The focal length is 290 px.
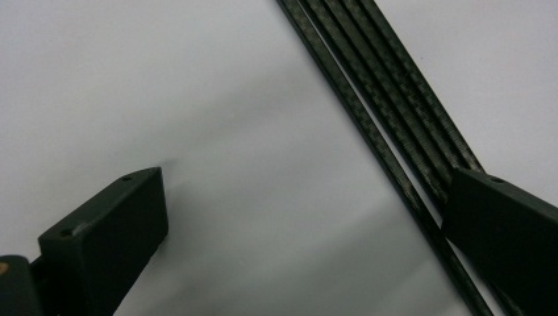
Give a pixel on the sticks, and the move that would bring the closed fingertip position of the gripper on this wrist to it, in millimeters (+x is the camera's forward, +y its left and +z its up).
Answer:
(388, 124), offset (-10, -30, 20)

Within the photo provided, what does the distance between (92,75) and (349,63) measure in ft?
0.316

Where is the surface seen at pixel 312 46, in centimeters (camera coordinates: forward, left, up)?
(10.7, -1.2, 4.2)

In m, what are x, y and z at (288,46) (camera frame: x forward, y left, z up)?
(0.110, -0.004, 0.043)

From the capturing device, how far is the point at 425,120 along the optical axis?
0.340ft

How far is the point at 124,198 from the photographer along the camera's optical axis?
0.067m

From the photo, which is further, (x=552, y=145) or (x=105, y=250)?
(x=552, y=145)

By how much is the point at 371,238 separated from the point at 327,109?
0.049 metres

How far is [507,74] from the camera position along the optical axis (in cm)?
10.9

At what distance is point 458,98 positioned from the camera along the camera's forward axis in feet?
0.354

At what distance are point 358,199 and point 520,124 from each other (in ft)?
0.225

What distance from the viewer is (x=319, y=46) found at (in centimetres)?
10.7

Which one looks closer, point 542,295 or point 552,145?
point 542,295

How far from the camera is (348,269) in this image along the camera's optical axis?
9.9cm

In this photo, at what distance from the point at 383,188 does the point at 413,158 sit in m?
0.015

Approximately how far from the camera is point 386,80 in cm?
10.5

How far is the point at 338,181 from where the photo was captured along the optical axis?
4.04 inches
